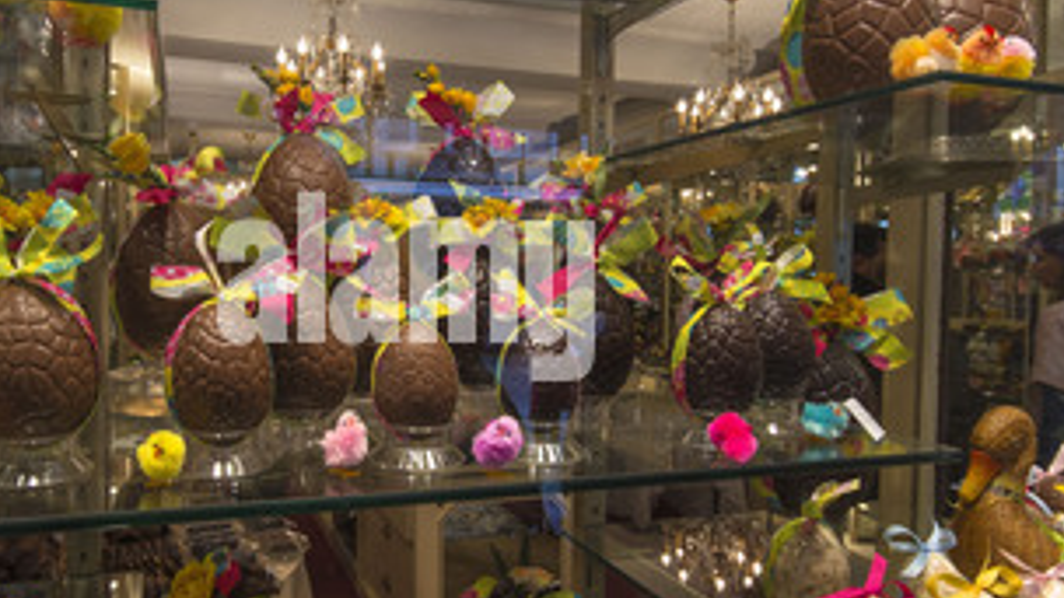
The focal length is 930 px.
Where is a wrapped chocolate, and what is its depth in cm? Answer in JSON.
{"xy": [22, 312], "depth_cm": 67.9}
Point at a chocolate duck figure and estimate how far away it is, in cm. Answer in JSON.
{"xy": [999, 498], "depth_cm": 98.3}
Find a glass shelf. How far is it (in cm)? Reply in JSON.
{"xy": [383, 484], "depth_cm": 75.4}
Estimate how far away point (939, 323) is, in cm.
133.2
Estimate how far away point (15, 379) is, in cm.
67.2
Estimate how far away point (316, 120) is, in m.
0.880
